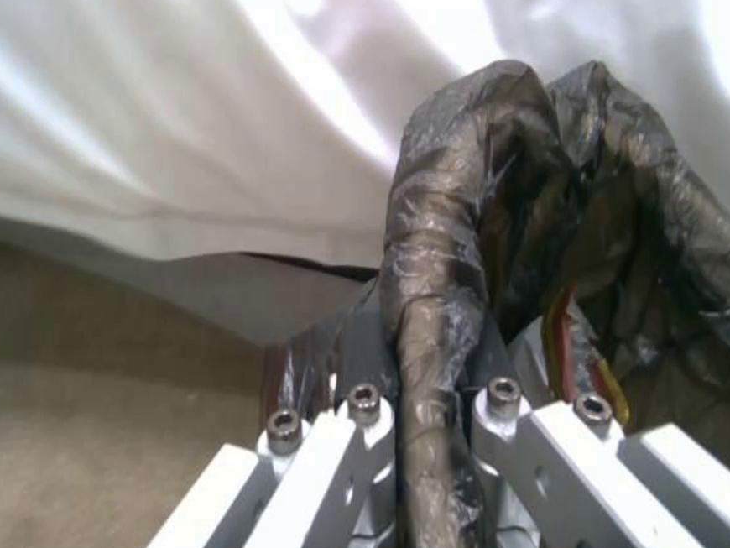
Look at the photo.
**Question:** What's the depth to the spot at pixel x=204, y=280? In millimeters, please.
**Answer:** Roughly 511 millimeters.

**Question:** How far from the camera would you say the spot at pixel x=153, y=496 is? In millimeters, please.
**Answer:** Roughly 456 millimeters.

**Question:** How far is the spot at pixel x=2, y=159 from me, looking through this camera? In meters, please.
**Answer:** Roughly 0.233 meters.

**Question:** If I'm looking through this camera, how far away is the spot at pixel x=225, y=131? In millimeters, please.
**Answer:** Roughly 222 millimeters.

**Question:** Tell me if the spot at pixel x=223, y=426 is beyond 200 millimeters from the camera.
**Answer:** Yes.

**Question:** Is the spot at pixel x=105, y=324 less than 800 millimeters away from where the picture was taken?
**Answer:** Yes.

